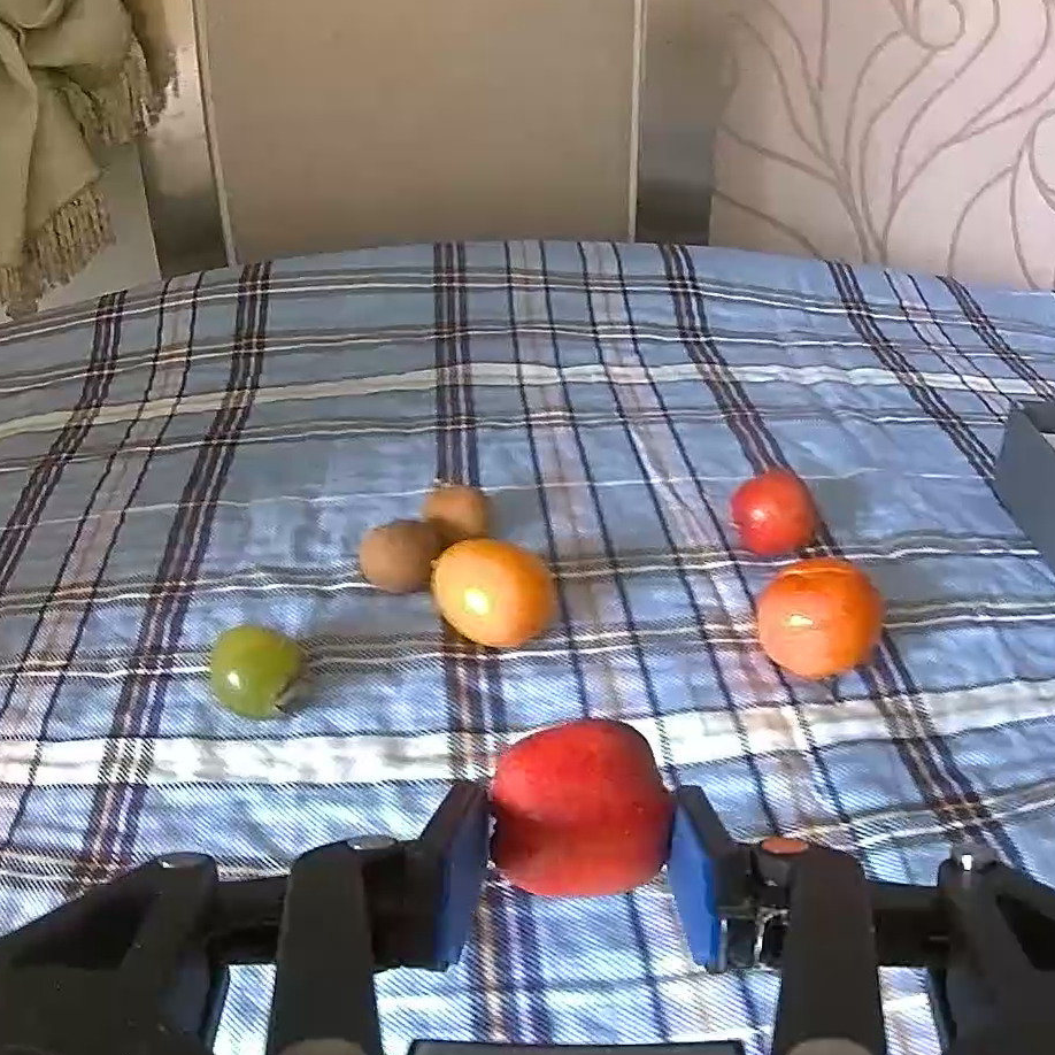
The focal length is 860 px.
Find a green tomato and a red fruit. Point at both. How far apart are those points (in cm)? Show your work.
Green tomato: at (258, 664), depth ~ 23.0 cm
Red fruit: at (577, 794), depth ~ 13.9 cm
Gap in the image plane ~ 9.1 cm
Depth gap = 23.0 - 13.9 = 9.1 cm
Straight-line distance = sqrt(gap in the image plane**2 + depth gap**2) = sqrt(9.1**2 + 9.1**2) = 12.9 cm
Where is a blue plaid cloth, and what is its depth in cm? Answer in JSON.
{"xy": [123, 477], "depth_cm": 33.5}
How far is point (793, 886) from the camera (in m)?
0.097
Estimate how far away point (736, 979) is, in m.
0.177
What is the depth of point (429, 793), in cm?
22.4
